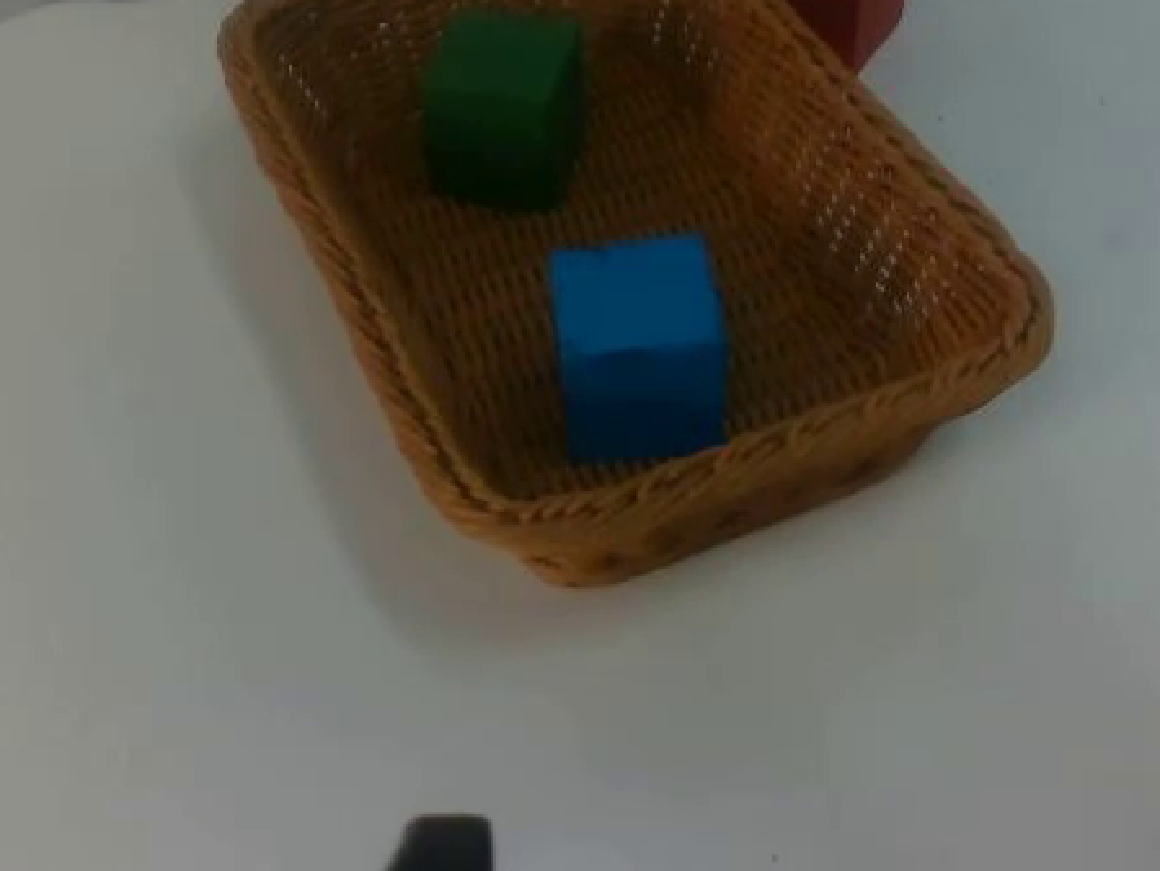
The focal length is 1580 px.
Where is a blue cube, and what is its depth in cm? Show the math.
Pixel: (636, 303)
Edge pixels: (560, 359), (724, 340)
Size in the image = √((724 − 560)² + (359 − 340)²) = 165 px
Real size ≈ 5.0 cm
Depth = focal length × real size ÷ size in the image = 1580 × 5.0 ÷ 165 = 47.9 cm
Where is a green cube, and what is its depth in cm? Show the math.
Pixel: (505, 71)
Edge pixels: (502, 14), (502, 208)
Size in the image = 208 − 14 = 194 px
Real size ≈ 6.9 cm
Depth = focal length × real size ÷ size in the image = 1580 × 6.9 ÷ 194 = 56.2 cm
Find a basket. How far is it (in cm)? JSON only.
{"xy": [890, 308], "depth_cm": 52.8}
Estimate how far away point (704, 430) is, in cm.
50.5
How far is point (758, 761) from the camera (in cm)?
45.0
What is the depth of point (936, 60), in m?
0.654
